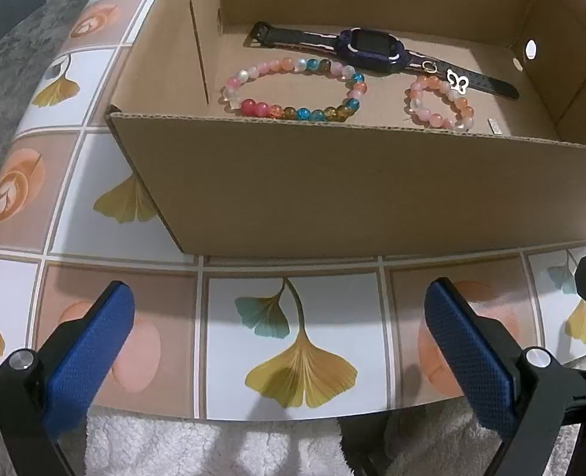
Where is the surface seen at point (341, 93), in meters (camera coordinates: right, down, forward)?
(0.035, -0.102, 0.245)

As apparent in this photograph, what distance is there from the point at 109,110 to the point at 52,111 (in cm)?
19.9

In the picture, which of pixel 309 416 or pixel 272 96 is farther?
pixel 272 96

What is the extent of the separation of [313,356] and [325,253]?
0.053 m

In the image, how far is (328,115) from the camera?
23.0cm

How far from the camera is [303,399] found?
0.552 feet

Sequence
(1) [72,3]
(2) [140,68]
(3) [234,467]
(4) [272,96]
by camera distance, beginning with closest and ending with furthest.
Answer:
(2) [140,68]
(3) [234,467]
(4) [272,96]
(1) [72,3]

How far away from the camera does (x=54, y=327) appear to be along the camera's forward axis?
0.551ft

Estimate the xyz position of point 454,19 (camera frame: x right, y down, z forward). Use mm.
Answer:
(151, -192, 266)

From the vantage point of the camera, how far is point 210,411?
163mm

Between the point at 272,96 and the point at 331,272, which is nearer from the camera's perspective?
the point at 331,272

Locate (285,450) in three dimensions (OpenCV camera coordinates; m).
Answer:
(-0.003, 0.142, 0.213)

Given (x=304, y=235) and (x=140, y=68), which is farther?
(x=304, y=235)

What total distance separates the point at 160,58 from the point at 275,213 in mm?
78

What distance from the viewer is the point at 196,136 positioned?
0.329ft

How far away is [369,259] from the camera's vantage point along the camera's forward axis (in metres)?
0.199

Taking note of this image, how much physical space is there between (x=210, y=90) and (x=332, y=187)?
0.508ft

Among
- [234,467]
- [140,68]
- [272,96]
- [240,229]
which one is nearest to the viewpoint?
[140,68]

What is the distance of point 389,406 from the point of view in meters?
0.168

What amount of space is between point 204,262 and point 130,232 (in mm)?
48

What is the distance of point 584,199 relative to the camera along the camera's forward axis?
148 mm

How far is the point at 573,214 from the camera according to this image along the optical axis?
166 millimetres

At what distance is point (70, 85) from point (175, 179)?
20.9 centimetres
